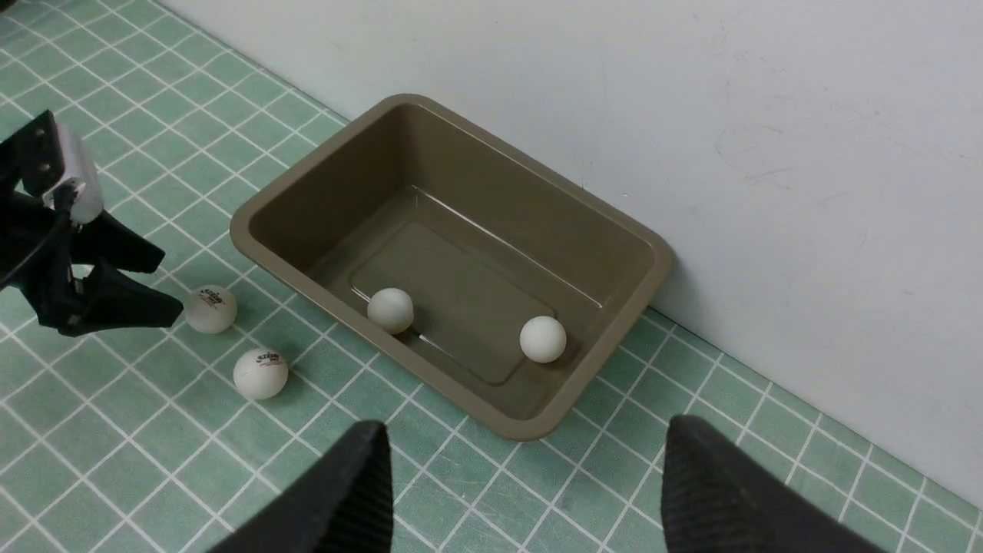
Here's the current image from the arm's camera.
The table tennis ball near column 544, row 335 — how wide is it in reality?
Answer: approximately 4.0 cm
